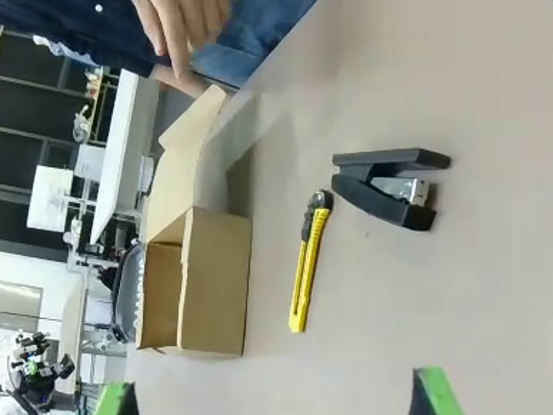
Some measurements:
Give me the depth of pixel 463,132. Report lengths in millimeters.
~370 millimeters
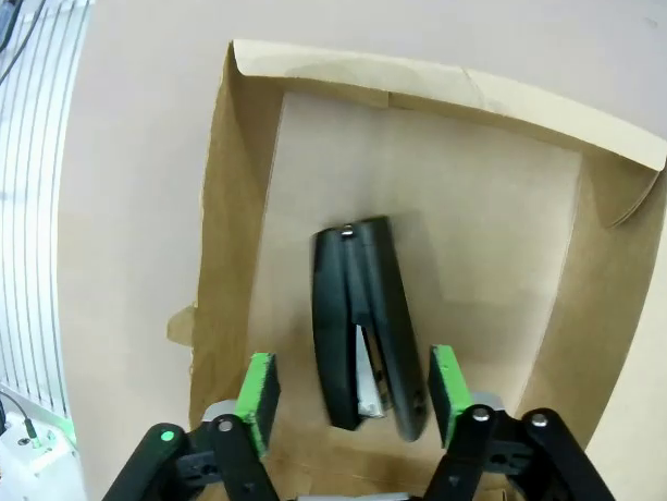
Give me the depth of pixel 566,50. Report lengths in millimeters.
~191 millimeters
